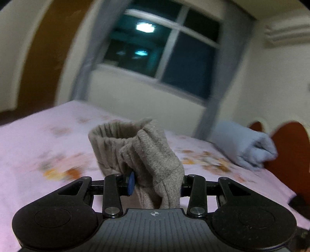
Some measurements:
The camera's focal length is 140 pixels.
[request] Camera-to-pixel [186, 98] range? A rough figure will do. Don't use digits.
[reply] one hundred eighty-seven centimetres
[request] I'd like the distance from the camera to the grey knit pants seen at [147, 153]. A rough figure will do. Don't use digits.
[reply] thirteen centimetres
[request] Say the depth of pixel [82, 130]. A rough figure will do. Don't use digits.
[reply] seventy-one centimetres
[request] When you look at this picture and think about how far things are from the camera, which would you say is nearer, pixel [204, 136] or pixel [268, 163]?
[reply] pixel [268, 163]
